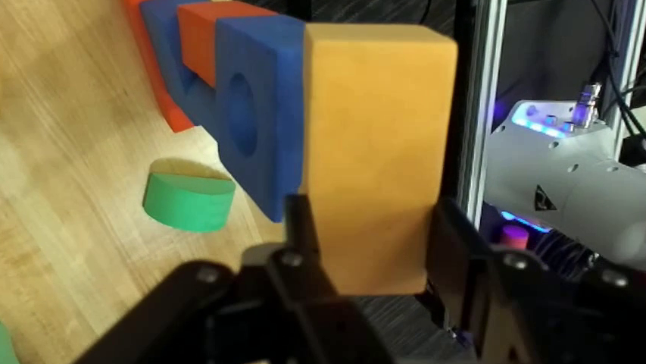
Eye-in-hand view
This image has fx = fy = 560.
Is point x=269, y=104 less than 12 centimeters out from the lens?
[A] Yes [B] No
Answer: [B] No
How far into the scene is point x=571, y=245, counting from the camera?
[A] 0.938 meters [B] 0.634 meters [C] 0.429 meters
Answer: [A] 0.938 meters
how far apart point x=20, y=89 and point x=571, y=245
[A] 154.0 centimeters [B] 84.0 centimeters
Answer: [B] 84.0 centimeters
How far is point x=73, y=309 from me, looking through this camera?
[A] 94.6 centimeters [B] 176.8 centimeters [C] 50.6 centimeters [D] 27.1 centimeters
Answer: [C] 50.6 centimeters
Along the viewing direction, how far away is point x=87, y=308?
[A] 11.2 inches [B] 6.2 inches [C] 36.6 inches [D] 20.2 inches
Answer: [D] 20.2 inches
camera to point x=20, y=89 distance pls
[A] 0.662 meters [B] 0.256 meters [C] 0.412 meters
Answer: [C] 0.412 meters
